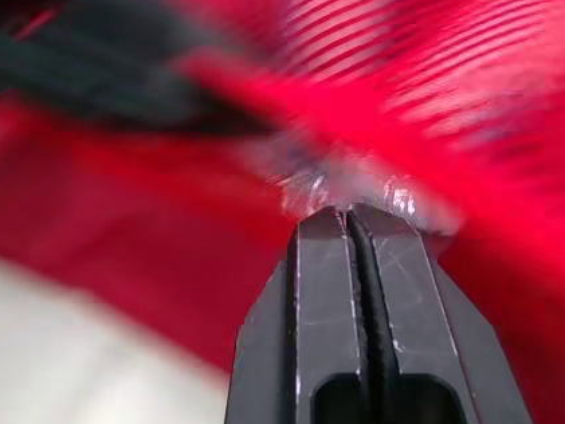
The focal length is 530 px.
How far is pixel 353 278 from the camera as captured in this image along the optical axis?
0.225ft

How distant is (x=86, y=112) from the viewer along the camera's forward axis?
11.0 centimetres

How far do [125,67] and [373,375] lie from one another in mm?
80

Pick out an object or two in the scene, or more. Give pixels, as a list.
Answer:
- clear crinkly packet (317, 183)

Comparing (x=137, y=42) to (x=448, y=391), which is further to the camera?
(x=137, y=42)

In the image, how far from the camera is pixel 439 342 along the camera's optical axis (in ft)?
0.200

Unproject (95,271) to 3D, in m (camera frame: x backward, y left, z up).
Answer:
(-0.149, 0.053, -0.017)

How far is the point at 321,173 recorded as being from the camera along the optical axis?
10.9cm

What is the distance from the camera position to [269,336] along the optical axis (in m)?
0.064

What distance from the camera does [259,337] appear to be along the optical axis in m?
0.064

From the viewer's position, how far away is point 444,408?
0.192 feet

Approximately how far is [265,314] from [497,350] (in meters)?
0.029

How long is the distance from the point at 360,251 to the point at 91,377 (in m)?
0.110

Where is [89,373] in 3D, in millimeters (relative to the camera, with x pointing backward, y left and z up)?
(-154, 56, -47)

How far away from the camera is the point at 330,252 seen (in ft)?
0.236

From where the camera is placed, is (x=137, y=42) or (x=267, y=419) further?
(x=137, y=42)

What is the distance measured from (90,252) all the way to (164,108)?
59mm
